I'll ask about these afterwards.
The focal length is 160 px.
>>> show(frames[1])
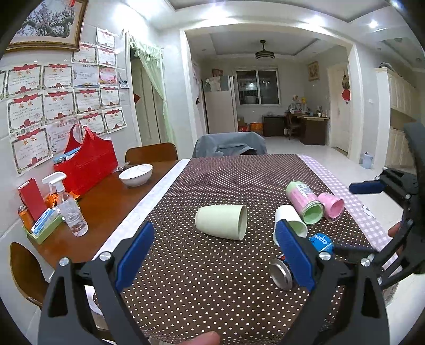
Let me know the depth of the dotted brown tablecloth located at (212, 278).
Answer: approximately 10.3 inches
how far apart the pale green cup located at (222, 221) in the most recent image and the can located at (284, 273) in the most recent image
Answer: approximately 6.4 inches
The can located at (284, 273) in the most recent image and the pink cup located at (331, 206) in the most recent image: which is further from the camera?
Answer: the pink cup
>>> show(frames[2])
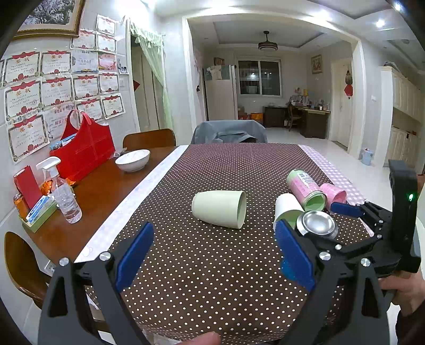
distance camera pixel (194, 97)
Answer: approximately 89.7 inches
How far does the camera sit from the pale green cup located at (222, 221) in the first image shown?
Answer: approximately 12.8 inches
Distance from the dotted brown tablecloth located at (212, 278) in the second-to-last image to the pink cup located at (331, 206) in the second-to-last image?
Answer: approximately 12.5 inches
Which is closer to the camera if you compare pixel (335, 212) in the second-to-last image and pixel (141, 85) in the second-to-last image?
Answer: pixel (335, 212) in the second-to-last image
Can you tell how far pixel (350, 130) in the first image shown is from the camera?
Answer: approximately 94.3 inches
